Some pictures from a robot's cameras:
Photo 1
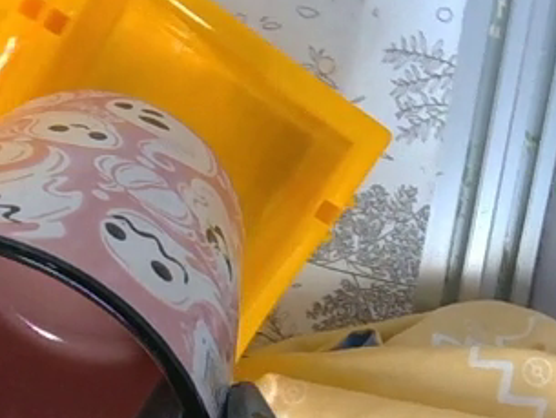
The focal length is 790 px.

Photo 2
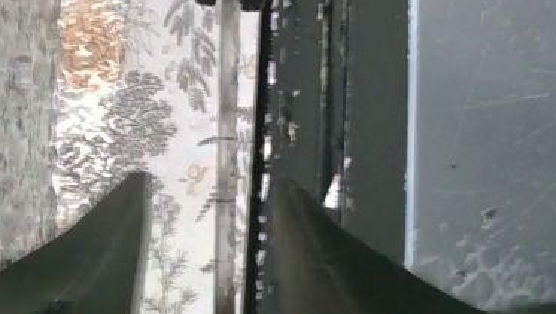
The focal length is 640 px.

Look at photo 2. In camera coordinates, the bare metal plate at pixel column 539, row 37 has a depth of 0.566 m.
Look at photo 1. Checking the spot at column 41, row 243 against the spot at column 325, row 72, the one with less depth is the spot at column 41, row 243.
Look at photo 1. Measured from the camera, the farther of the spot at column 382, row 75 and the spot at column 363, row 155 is the spot at column 382, row 75.
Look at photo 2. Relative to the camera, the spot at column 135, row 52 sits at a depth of 0.348 m.
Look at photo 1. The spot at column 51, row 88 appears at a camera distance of 0.282 m.
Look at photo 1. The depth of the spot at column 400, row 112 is 0.357 m.
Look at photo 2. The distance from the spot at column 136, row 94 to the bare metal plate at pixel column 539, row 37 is 0.381 m.
